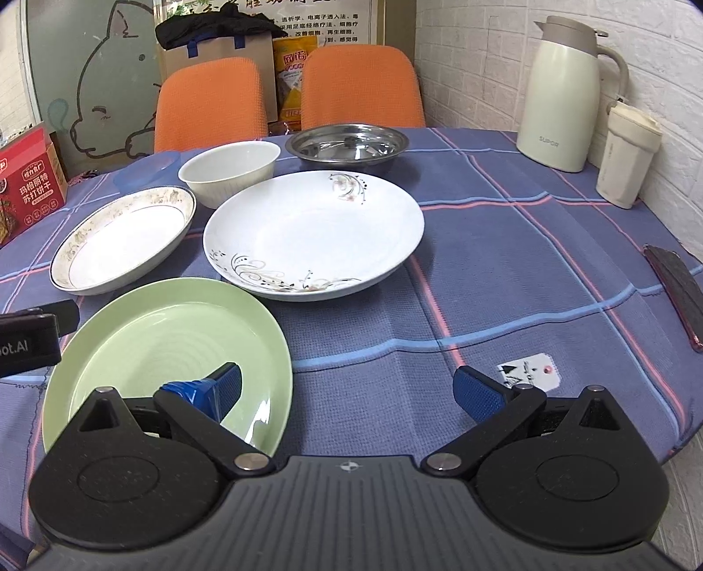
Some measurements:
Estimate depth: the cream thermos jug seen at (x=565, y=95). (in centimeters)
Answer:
34.5 cm, roughly.
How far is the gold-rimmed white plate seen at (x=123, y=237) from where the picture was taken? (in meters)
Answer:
About 0.283 m.
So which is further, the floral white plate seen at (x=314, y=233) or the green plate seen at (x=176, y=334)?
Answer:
The floral white plate lies farther out.
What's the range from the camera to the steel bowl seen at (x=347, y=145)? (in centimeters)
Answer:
About 38.1 cm.
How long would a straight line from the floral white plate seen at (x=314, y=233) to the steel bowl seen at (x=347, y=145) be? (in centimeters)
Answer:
Close to 16.8 cm.
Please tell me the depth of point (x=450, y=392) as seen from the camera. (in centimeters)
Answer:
Roughly 17.0 cm from the viewpoint.
